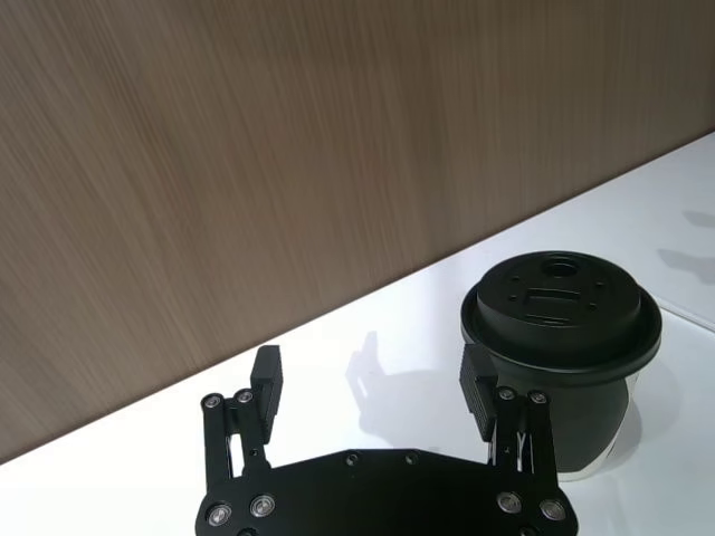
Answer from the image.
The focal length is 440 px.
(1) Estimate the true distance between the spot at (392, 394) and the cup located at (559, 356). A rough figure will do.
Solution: 15 cm
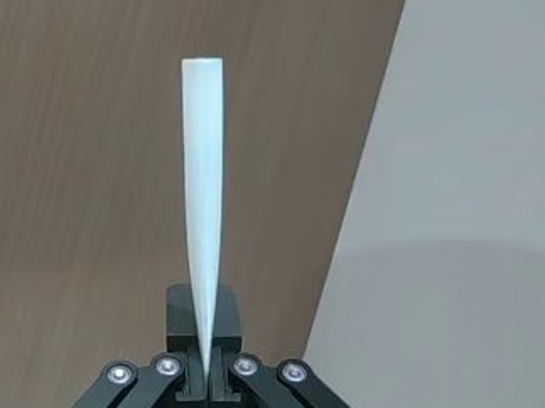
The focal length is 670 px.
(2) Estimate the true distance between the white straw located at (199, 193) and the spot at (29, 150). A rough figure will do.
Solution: 20 cm
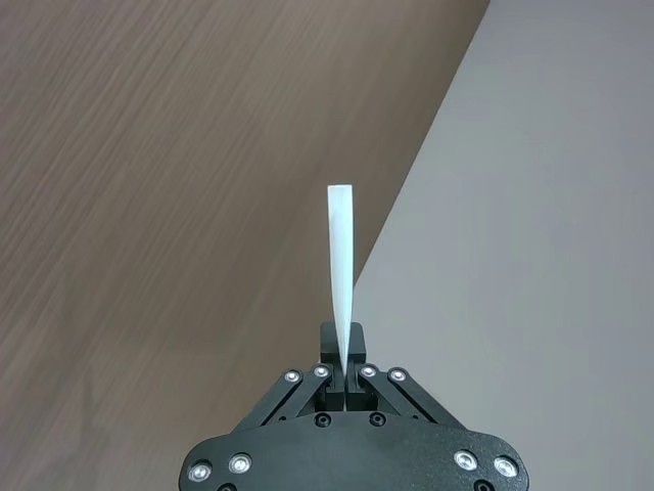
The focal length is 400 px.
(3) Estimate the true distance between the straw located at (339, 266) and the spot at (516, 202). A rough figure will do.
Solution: 61 cm
